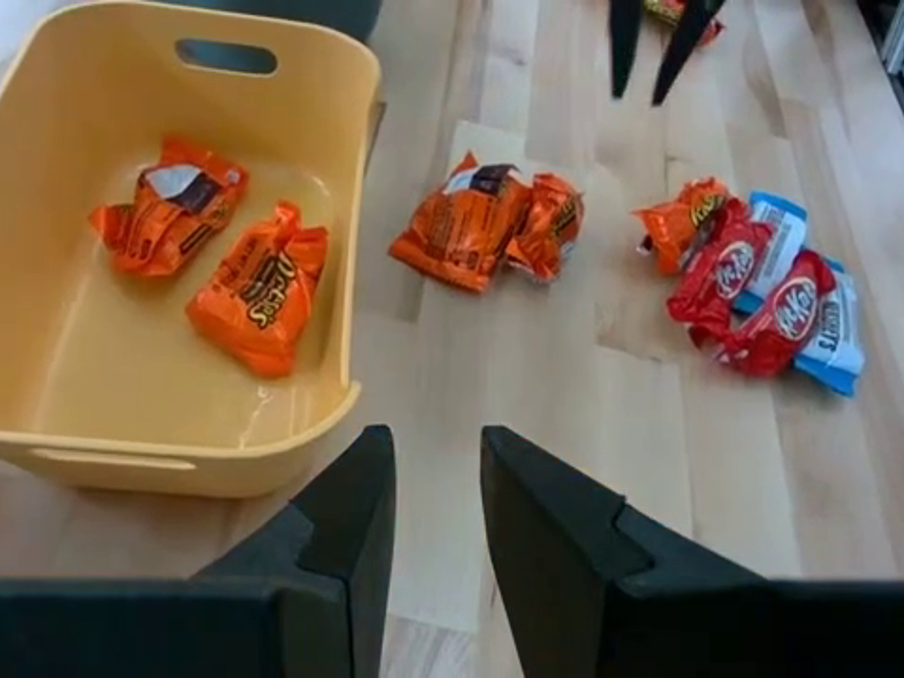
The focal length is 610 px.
Sliding the red wrapper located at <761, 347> straight sideways out of the frame, which way is the shorter trip, right or left?
right
If you edit the photo so the orange packet located at <251, 307> and the red wrapper trade places, would the red wrapper then be on the left or right of the orange packet located at <251, 307>?
left
